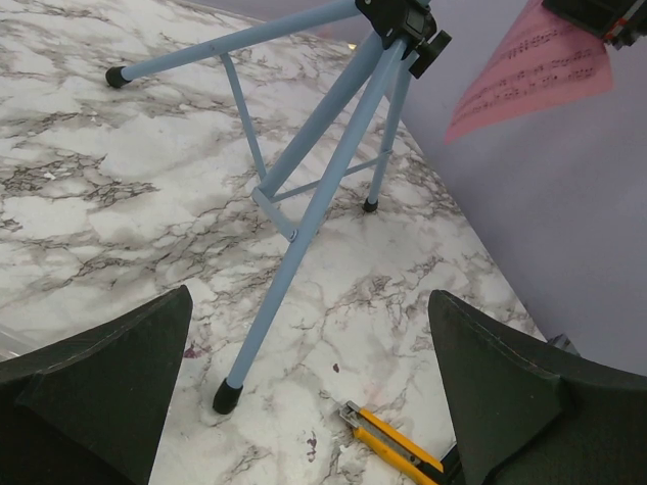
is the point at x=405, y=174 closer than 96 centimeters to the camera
Yes
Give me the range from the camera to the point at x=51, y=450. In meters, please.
0.075 meters
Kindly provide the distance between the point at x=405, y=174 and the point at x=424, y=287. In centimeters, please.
23.4 centimeters
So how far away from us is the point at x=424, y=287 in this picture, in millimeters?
572 millimeters
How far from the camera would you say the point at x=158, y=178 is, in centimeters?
41.2 centimeters
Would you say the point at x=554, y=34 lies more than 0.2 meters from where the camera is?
Yes
